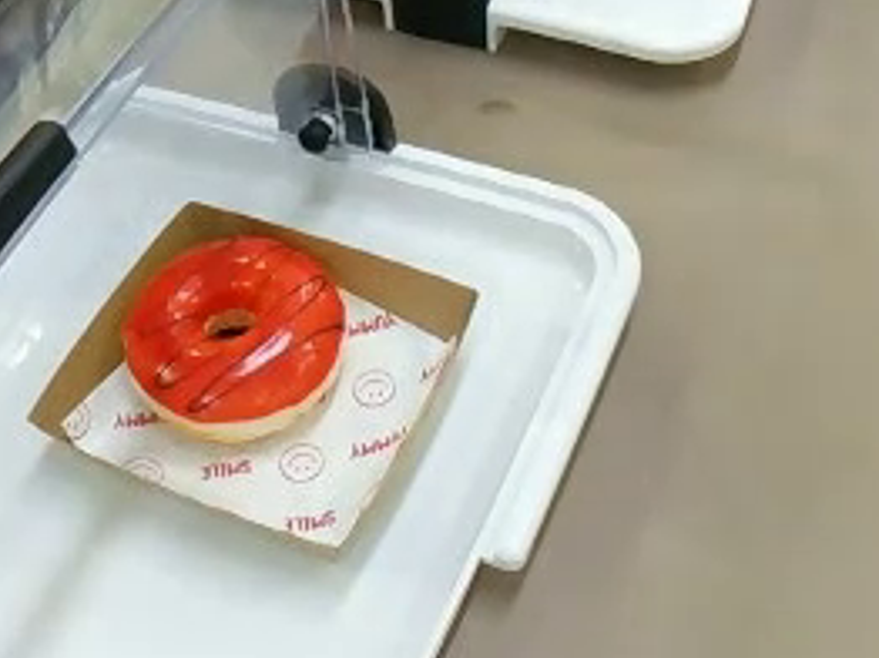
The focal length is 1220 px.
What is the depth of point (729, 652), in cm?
42.2
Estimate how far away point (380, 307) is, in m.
0.513
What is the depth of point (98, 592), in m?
0.468
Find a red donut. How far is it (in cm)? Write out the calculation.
Pixel: (233, 330)
Edges: (147, 396), (326, 277)
Apparent size = sqrt((326 - 147)^2 + (396 - 277)^2) = 215 px
True size: about 8.8 cm
Distance from the camera = focal length * true size / apparent size = 1220 * 8.8 / 215 = 49.9 cm
